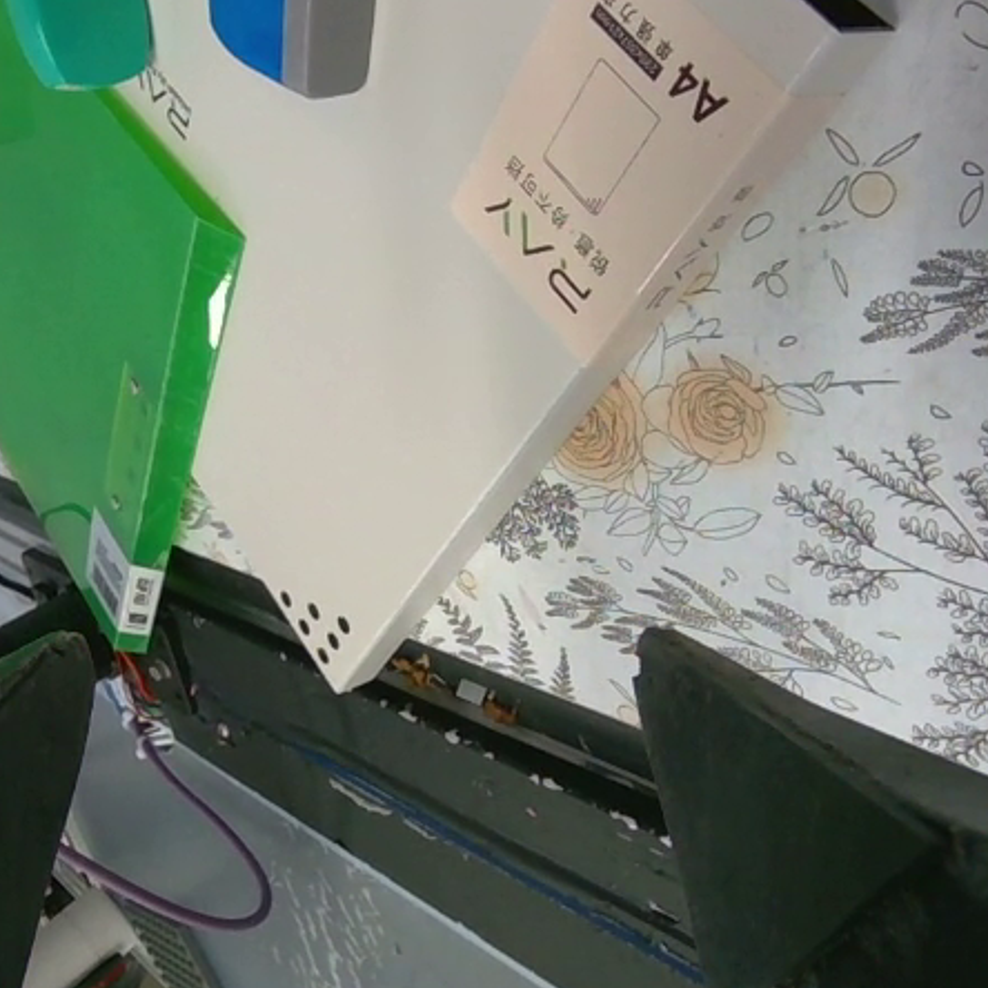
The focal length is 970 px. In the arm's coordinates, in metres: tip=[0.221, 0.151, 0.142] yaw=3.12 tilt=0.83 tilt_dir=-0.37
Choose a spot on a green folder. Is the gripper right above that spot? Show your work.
Green folder: at (92, 245)
Spot straight below the gripper: (786, 367)
Error right in the picture ≈ -0.302 m
Error up in the picture ≈ -0.041 m, after correcting for the viewing angle (in raw pixels, the point is above the landing spot)
Picture right, in the arm's axes = (cos(yaw), sin(yaw)) = (cos(3.12), sin(3.12)) = (-1.000, 0.022)
Picture up, in the arm's axes = (-sin(yaw), cos(yaw)) = (-0.022, -1.000)
Move = error right · picture right + error up · picture up = -0.302 · (-1.000, 0.022) + (-0.041) · (-0.022, -1.000) = (0.303, 0.034) m
New position = tip + move = (0.221, 0.151) + (0.303, 0.034) = (0.524, 0.185) m
Length of the move = √(0.303² + 0.034²) = 0.305 m
Lined up (within 0.02 m)? 0.305 ≥ 0.02, so no
